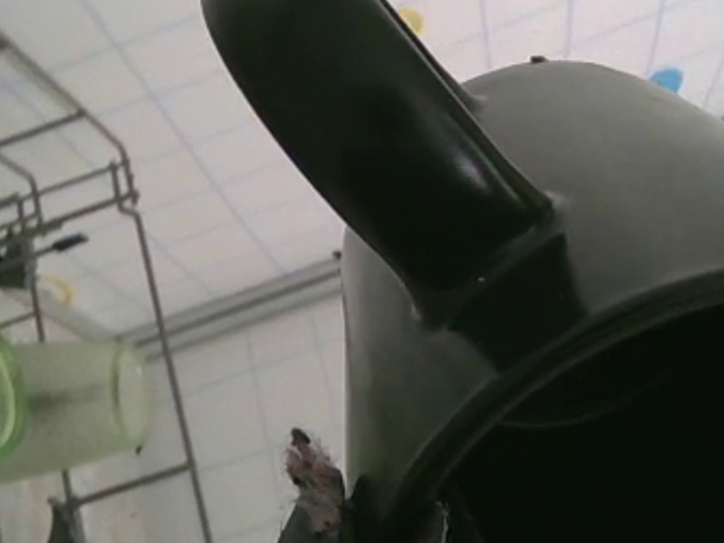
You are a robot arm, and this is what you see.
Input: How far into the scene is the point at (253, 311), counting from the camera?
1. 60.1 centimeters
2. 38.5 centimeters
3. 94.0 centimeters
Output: 3
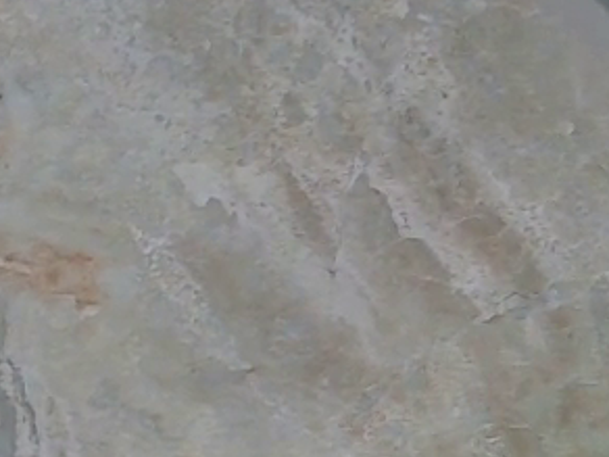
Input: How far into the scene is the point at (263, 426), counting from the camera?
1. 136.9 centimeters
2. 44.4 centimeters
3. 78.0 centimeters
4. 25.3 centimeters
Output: 4
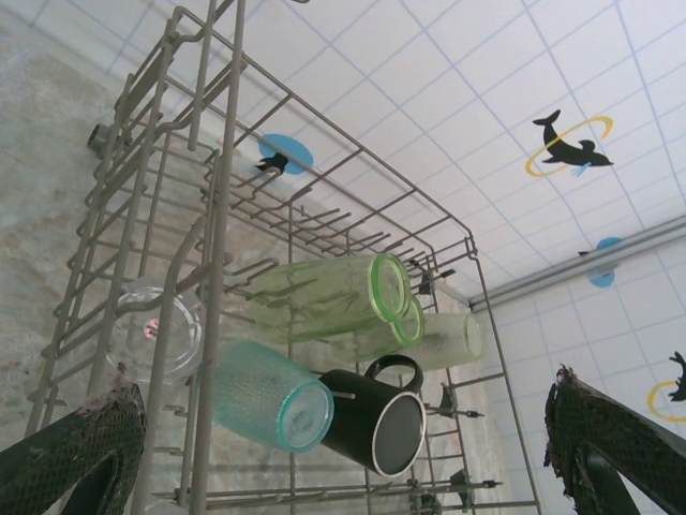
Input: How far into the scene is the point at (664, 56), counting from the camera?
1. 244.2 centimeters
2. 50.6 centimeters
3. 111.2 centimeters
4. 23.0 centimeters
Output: 2
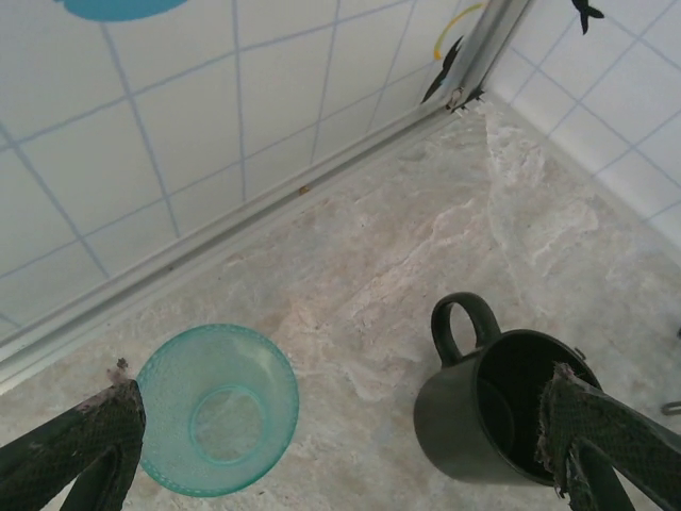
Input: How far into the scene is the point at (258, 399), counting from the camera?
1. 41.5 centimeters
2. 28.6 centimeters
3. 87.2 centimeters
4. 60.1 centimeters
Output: 2
